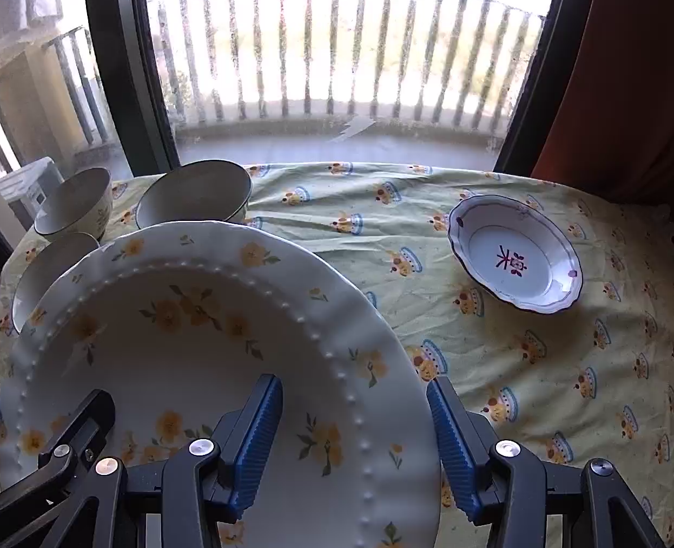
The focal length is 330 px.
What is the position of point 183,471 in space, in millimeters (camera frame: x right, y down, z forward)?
(-37, 45, 62)

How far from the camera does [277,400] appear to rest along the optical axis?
0.355 ft

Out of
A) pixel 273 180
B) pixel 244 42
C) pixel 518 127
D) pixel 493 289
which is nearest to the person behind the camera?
pixel 493 289

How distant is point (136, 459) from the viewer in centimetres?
10.9

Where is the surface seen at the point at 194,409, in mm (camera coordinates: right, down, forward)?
(-61, 56, 123)

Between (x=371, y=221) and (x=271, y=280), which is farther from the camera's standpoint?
(x=371, y=221)

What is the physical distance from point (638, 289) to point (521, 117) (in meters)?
0.404

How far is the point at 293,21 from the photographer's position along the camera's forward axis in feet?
1.477

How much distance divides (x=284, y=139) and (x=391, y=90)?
0.236 m

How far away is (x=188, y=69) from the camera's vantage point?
0.496 metres

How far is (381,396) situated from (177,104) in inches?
26.65

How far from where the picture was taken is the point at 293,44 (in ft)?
1.594

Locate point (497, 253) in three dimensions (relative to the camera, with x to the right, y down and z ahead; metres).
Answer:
(0.190, -0.027, 0.363)

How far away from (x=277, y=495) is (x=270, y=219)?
0.326 m

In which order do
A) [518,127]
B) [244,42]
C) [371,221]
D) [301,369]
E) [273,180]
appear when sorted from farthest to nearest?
[518,127]
[244,42]
[273,180]
[371,221]
[301,369]

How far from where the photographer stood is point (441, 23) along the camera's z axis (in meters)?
0.445

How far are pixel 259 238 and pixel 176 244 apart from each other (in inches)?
1.54

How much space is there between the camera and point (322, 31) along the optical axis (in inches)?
18.43

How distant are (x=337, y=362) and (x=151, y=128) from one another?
63.1 cm

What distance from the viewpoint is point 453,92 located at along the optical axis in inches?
21.82

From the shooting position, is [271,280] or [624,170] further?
[624,170]

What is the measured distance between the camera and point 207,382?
128 mm

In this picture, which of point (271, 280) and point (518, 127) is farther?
point (518, 127)
